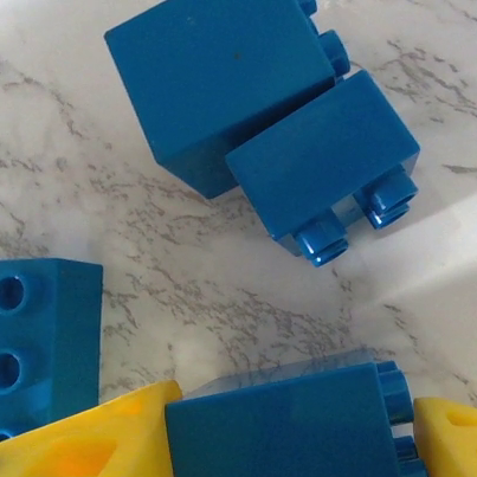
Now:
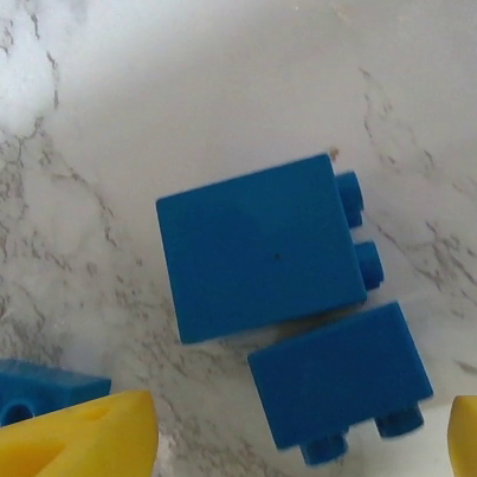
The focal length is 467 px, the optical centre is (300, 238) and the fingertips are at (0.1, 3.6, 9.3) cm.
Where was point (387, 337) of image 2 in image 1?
[361, 103]
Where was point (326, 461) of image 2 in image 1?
[327, 248]
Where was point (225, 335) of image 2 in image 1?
[201, 139]
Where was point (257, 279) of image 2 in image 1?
[221, 81]
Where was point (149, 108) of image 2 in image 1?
out of view
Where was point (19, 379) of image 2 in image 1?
[3, 260]
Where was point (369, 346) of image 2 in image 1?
[345, 116]
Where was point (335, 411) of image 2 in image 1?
[323, 184]
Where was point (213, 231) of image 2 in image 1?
[167, 46]
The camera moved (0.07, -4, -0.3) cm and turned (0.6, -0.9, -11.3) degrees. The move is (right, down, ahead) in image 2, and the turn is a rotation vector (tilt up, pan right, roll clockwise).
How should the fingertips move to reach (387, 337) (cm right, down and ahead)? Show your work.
Same point in image 1: (361, 103)
Lens distortion: small
Without the rotation = (361, 103) rotated by (-0.6, 0.9, 11.3) degrees = (393, 123)
Parallax in y = 123 - 337 = -214 px
Pixels from centre = 123 - 238 = -115 px
Depth = (focal length * move down - pixels from centre * move ahead) / parallax = (467 * (-4) - (-115) * (-0.3)) / (-214) = (-1868 - 34.5) / (-214) = -1902.5 / (-214) = 8.9 cm
Right of the camera = (x - centre x) * depth / focal length = (387 - 300) * 8.9 / 467 = 1.7 cm
Down from the camera = (y - centre y) * depth / focal length = (337 - 238) * 8.9 / 467 = 1.9 cm
Offset = (right, down, depth) - fingertips = (1.7, 1.9, 8.9) - (0.1, 3.6, 9.3) = (1.6, -1.7, -0.4) cm
Between the fingers? maybe
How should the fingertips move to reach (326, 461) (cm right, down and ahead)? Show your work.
Same point in image 1: (327, 248)
Lens distortion: small
Without the rotation = (327, 248) rotated by (-0.6, 0.9, 11.3) degrees = (331, 259)
Parallax in y = 259 - 461 = -202 px
Pixels from centre = 259 - 238 = 21 px
Depth = (focal length * move down - pixels from centre * move ahead) / parallax = (467 * (-4) - 21 * (-0.3)) / (-202) = (-1868 - (-6.3)) / (-202) = -1861.7 / (-202) = 9.2 cm
Right of the camera = (x - centre x) * depth / focal length = (326 - 300) * 9.2 / 467 = 0.5 cm
Down from the camera = (y - centre y) * depth / focal length = (461 - 238) * 9.2 / 467 = 4.4 cm
Offset = (right, down, depth) - fingertips = (0.5, 4.4, 9.2) - (0.1, 3.6, 9.3) = (0.4, 0.8, -0.1) cm
Between the fingers? yes
